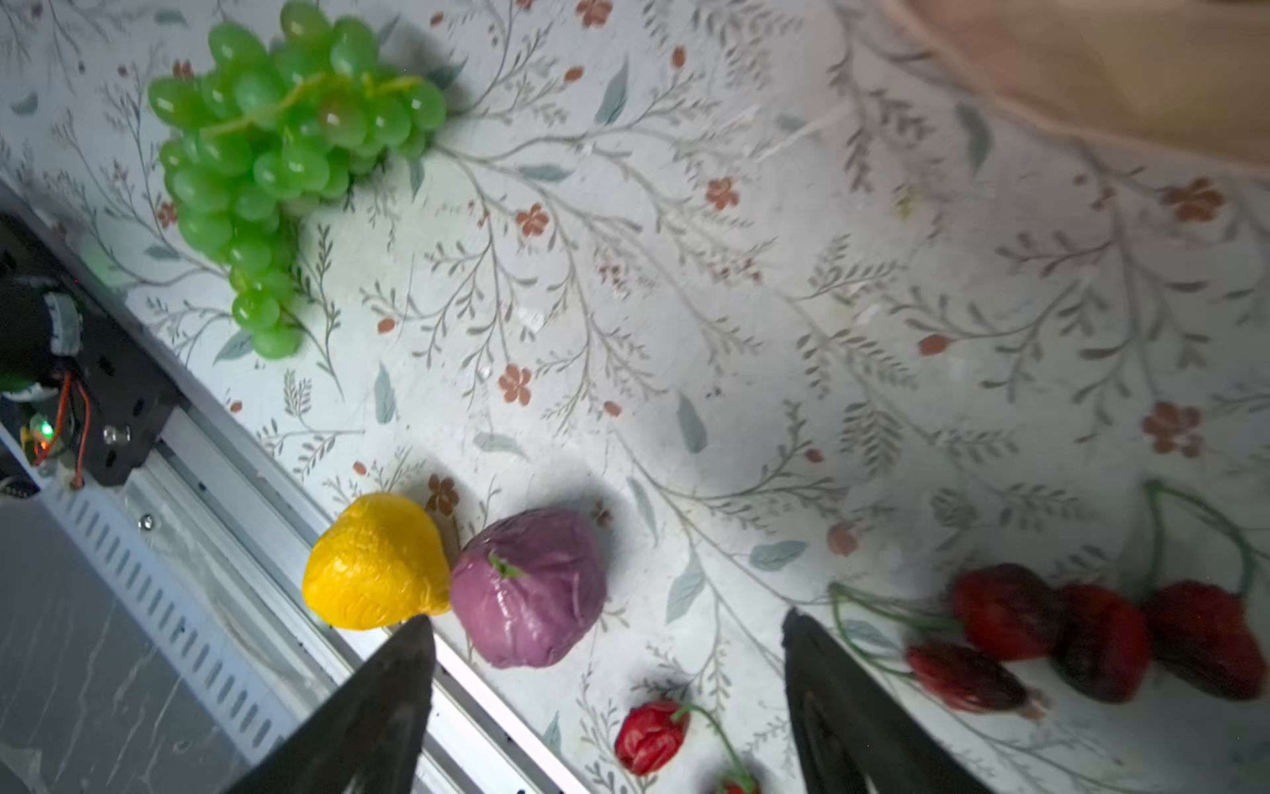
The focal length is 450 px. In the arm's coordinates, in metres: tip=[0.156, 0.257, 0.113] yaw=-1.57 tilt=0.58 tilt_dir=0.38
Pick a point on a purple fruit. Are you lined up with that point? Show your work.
Purple fruit: at (530, 584)
Going straight down, the gripper lands at: (662, 526)
Offset right in the image ≈ -0.040 m
Offset up in the image ≈ -0.010 m
Image right, in the arm's axes = (cos(yaw), sin(yaw)) = (cos(-1.57), sin(-1.57)) = (0.001, -1.000)
Image up, in the arm's axes = (-sin(yaw), cos(yaw)) = (1.000, 0.001)
Move = offset right × image right + offset up × image up = -0.040 × (0.001, -1.000) + (-0.010) × (1.000, 0.001) = (-0.010, 0.040) m
New position = tip + move = (0.156, 0.257) + (-0.010, 0.040) = (0.146, 0.297) m
Length of the move = √((-0.010)² + 0.040²) = 0.041 m
Lined up (within 0.02 m)? 0.041 ≥ 0.02, so no
